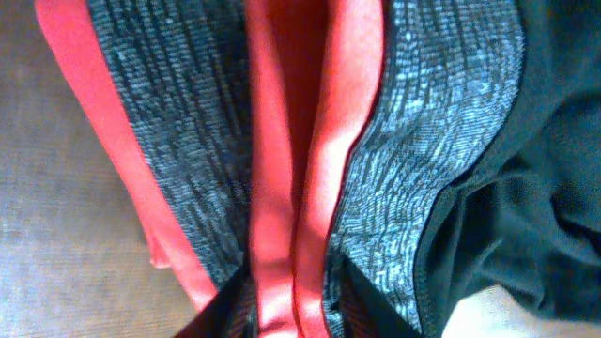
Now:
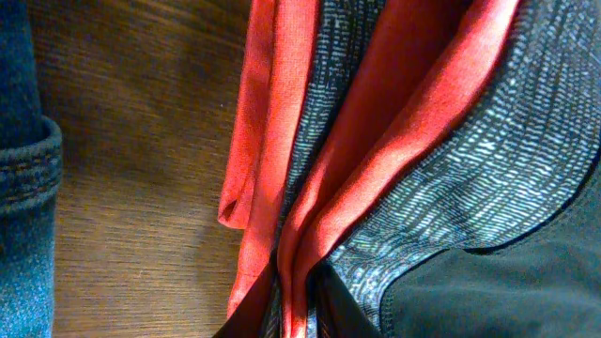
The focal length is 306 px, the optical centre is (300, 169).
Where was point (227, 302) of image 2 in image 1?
out of view
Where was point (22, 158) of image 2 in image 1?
out of view
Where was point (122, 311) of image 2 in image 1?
out of view
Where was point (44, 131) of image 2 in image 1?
out of view
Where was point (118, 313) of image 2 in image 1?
out of view
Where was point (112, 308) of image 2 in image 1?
out of view
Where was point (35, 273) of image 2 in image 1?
out of view
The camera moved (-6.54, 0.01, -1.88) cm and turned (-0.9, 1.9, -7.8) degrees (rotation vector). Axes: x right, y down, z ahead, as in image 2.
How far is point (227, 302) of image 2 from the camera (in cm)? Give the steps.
In image 1: out of view, so can't triangulate
Depth by eye ~ 11.8 cm
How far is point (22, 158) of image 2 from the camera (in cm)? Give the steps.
In image 1: out of view, so can't triangulate
Depth by eye ~ 5.9 cm
